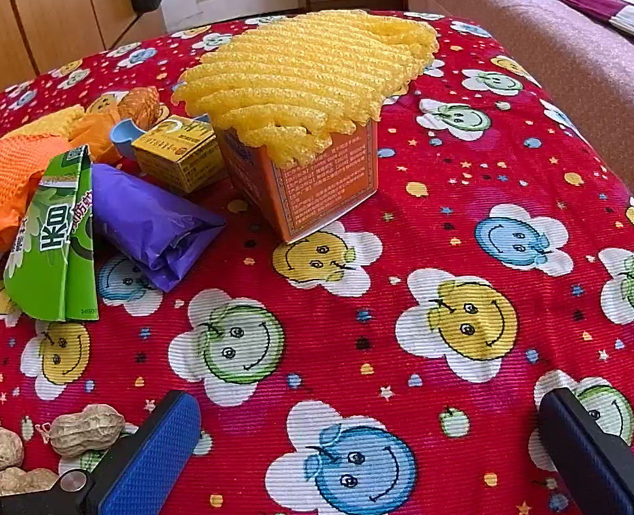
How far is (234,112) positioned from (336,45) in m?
0.041

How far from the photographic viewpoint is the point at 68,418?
10.0 cm

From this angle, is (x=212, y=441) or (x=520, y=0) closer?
(x=212, y=441)

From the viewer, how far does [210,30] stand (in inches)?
12.72

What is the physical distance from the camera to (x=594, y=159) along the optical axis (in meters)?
0.160

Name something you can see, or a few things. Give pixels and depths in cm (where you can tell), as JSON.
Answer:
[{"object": "small yellow box", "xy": [180, 155], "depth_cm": 14.5}, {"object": "table", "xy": [447, 419], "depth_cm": 9.9}, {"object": "open orange carton", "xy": [311, 184], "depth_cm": 13.1}, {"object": "purple wrapper", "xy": [148, 217], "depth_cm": 13.3}, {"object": "green snack packet", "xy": [57, 250], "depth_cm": 12.2}, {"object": "large yellow foam net", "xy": [304, 80]}]

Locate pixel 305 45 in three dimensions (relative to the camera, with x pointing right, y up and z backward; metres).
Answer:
(-0.005, 0.064, -0.111)

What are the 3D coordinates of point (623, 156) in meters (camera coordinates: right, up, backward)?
(0.524, 0.188, -0.538)

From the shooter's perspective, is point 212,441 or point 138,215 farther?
point 138,215

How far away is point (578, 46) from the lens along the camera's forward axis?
0.595m

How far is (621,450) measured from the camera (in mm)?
63

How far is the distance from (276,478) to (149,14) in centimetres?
177.5

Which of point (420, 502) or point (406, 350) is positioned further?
point (406, 350)

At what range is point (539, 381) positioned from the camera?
0.101 m

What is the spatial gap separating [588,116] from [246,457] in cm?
80.3

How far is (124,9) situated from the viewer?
1071mm

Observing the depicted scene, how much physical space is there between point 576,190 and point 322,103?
0.405 ft

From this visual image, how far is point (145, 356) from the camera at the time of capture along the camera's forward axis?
121 millimetres
